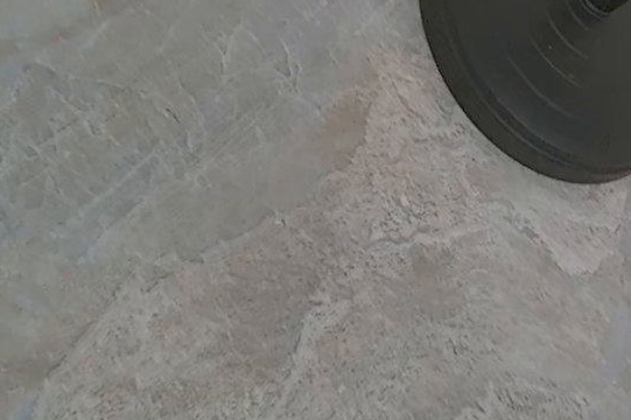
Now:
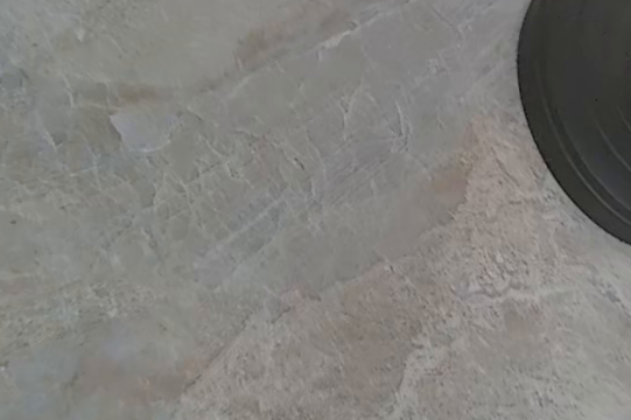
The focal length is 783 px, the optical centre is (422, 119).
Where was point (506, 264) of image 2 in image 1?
[413, 207]
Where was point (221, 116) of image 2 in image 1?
[76, 67]
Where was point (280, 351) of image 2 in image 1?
[157, 322]
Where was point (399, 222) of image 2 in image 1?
[290, 170]
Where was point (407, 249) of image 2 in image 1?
[300, 199]
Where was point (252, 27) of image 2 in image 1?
out of view
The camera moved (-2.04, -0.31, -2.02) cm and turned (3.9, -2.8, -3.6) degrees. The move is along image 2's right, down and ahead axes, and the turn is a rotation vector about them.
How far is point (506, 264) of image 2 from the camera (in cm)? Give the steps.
Match in image 1: (413, 207)
Lens distortion: small, but non-square pixels can throw off triangulation
Estimated depth ≈ 25.0 cm
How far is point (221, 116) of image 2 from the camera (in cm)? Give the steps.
Match in image 1: (76, 67)
Lens distortion: small
With the camera's turn undone = (76, 67) rotated by (-3.9, 2.8, 3.6) degrees = (124, 101)
Disparity in x = 124 − 221 = -97 px
Pixels from centre = 124 − 422 = -298 px
Depth = (focal length × move right − pixels from centre × move ahead) ÷ disparity = (783 × (-2.04) − (-298) × (-2.02)) ÷ (-97) = (-1597.32 − 601.96) ÷ (-97) = -2199.28 ÷ (-97) = 22.7 cm
